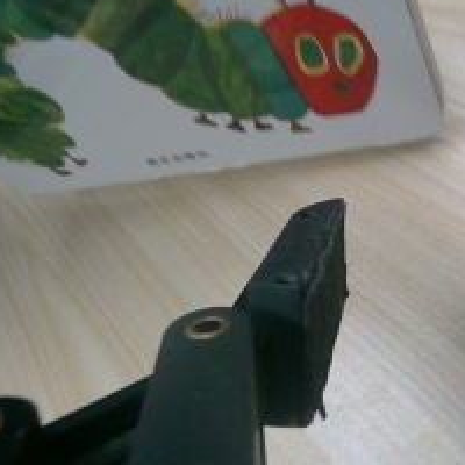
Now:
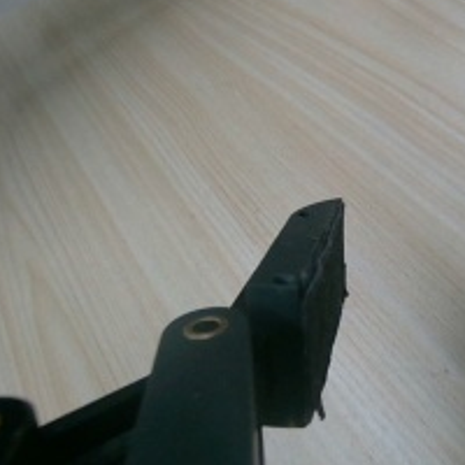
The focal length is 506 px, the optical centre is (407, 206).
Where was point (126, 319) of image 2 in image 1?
[110, 272]
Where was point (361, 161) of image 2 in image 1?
hidden
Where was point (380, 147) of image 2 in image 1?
hidden
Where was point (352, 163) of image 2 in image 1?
hidden
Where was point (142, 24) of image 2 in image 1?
hidden
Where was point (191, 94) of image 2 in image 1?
hidden
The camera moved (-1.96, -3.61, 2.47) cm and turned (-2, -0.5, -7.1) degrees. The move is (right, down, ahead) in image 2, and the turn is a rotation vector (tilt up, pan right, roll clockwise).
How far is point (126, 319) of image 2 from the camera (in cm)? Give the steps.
Same point in image 1: (110, 272)
Lens distortion: small
Without the rotation = (110, 272) rotated by (2, 0.5, 7.1) degrees = (112, 217)
Disparity in y = 217 - 319 = -102 px
Pixels from centre = 217 - 206 = 11 px
Depth = (focal length * move down - pixels from centre * move ahead) / disparity = (506 * (-3.61) - 11 * 2.47) / (-102) = (-1826.66 - 27.17) / (-102) = -1853.83 / (-102) = 18.2 cm
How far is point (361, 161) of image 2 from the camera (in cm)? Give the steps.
Same point in image 1: hidden, so can't triangulate
Estimated depth ≈ 18.1 cm
